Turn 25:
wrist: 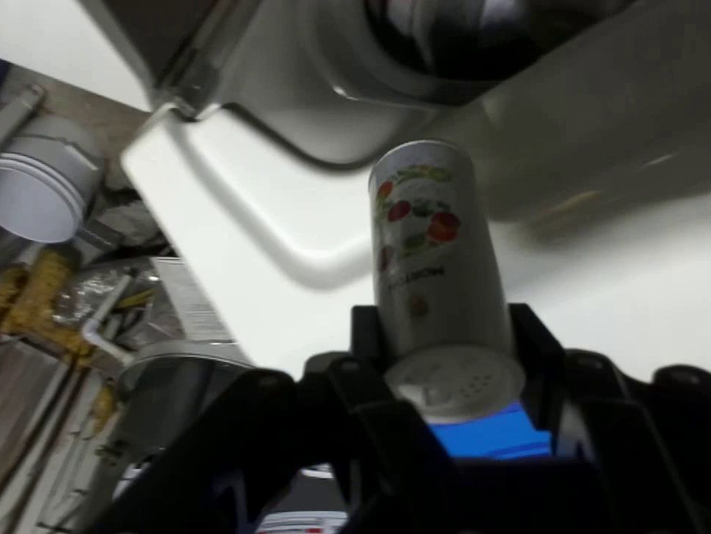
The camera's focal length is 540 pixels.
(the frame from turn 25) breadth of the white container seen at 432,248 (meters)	0.036
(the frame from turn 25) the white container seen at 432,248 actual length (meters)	0.091
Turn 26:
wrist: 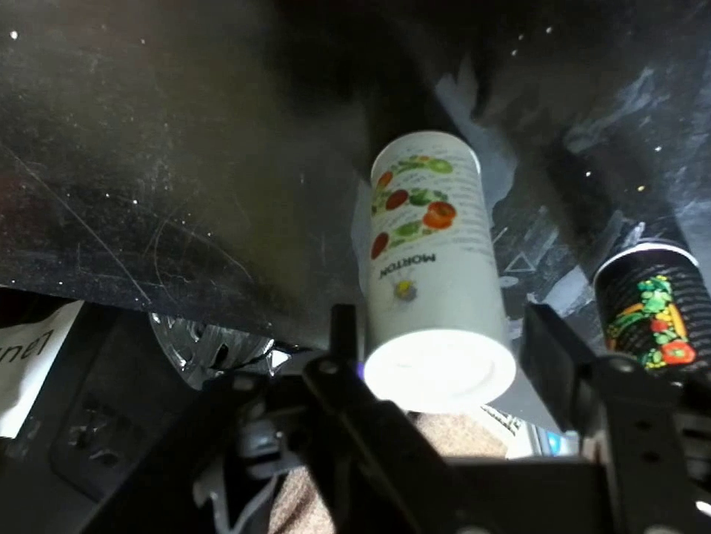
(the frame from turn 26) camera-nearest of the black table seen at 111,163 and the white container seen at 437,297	white container
